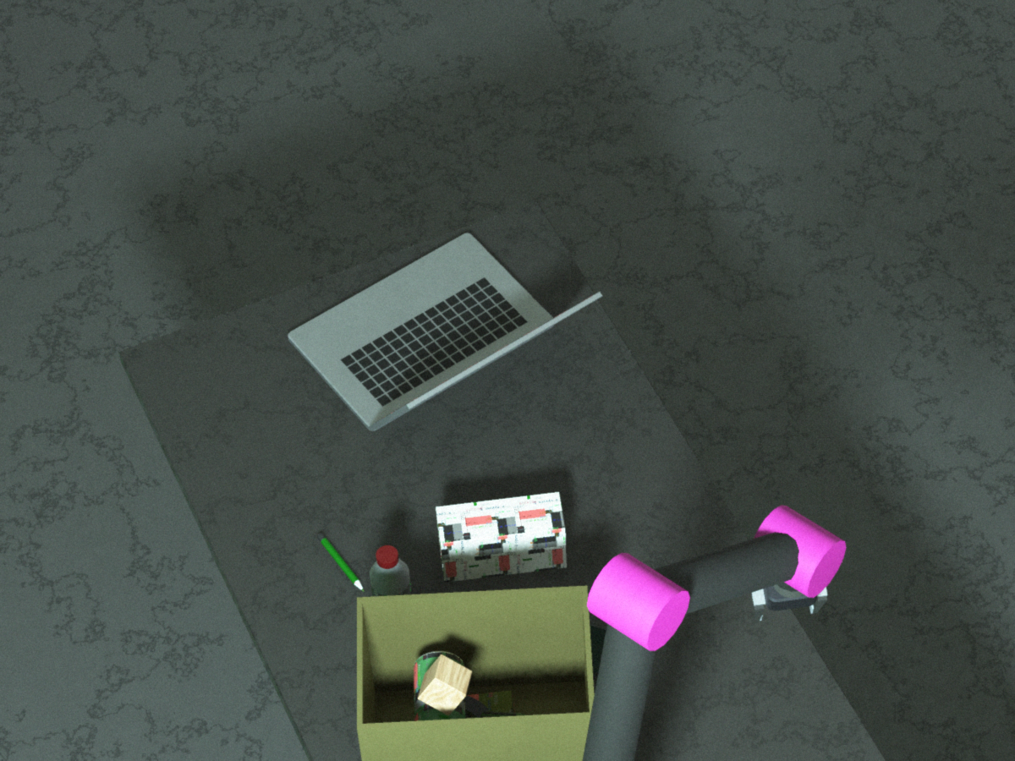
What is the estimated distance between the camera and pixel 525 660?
3.81m

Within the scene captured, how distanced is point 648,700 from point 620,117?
1966 millimetres

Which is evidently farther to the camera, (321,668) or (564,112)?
(564,112)

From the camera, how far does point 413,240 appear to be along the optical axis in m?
5.37

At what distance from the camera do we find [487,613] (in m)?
3.71

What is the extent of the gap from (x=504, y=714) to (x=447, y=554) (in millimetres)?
299

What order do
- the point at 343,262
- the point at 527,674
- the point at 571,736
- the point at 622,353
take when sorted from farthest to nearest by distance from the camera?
the point at 343,262 → the point at 622,353 → the point at 527,674 → the point at 571,736

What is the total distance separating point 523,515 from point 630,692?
2.455ft

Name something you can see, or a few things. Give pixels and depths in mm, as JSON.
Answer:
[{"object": "block", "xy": [445, 685], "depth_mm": 3603}, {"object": "pen", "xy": [339, 561], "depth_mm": 3983}]

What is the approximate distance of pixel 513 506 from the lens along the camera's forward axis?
392.7cm

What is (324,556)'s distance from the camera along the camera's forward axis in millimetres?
4001

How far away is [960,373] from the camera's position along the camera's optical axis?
5119 millimetres

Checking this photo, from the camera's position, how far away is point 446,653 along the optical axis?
370.6 cm

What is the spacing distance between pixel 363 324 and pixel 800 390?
1140 millimetres

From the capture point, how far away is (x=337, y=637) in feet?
12.84

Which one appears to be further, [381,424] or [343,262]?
[343,262]

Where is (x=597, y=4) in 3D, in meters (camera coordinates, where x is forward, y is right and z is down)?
(5.755, 0.183, -0.763)

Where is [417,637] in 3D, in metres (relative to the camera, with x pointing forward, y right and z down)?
(3.754, -0.119, 0.341)
